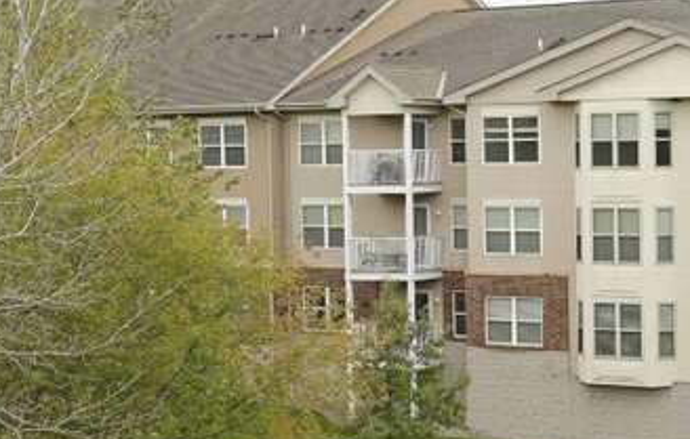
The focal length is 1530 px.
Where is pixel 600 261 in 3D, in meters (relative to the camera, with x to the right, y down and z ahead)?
(6.26, 1.03, 37.37)

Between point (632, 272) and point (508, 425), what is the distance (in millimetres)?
5337

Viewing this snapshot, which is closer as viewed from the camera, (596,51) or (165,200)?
(165,200)

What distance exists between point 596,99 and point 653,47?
6.66 feet

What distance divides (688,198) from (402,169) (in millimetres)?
8068

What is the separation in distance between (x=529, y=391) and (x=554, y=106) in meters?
7.27

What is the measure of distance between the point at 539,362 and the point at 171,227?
19.0 metres

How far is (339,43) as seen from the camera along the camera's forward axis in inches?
1778

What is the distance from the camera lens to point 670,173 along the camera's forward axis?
36.3 metres

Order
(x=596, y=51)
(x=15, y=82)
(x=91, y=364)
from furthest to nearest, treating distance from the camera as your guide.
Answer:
1. (x=596, y=51)
2. (x=91, y=364)
3. (x=15, y=82)

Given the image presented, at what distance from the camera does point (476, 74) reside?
40894 millimetres

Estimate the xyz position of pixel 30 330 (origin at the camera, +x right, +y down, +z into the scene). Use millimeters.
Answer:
(-3822, 1357, 18807)

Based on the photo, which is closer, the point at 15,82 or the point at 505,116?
the point at 15,82

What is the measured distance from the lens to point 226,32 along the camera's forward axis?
48.0m

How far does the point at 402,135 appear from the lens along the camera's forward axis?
41239mm

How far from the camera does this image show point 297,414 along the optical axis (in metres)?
26.5

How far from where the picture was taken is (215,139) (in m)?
44.6

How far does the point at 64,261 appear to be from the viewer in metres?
19.4

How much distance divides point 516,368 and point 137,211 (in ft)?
66.3

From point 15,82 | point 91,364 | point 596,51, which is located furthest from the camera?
point 596,51

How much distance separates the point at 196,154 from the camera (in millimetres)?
23629

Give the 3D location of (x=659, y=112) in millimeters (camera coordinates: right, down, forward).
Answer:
(7508, -2563, 36384)

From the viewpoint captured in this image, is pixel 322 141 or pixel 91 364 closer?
pixel 91 364
